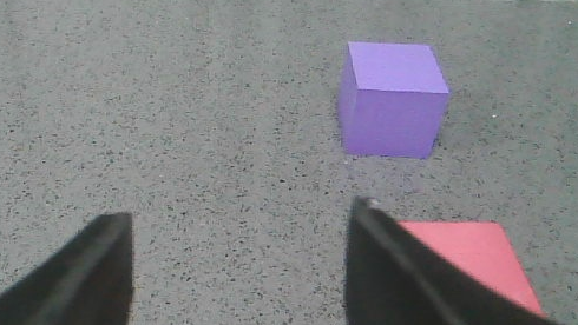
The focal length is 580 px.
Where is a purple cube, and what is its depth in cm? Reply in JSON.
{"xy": [393, 87], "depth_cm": 38.8}
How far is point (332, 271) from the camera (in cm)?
34.3
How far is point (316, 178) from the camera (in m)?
0.402
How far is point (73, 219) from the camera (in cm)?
36.9
